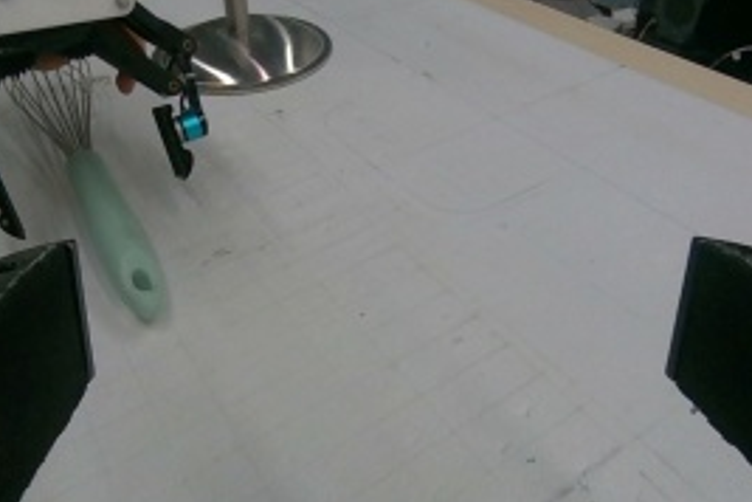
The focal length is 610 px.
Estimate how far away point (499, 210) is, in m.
0.33
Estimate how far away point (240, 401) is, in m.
0.25
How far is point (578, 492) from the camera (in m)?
0.21
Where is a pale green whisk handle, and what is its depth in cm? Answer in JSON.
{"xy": [119, 243], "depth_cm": 29.5}
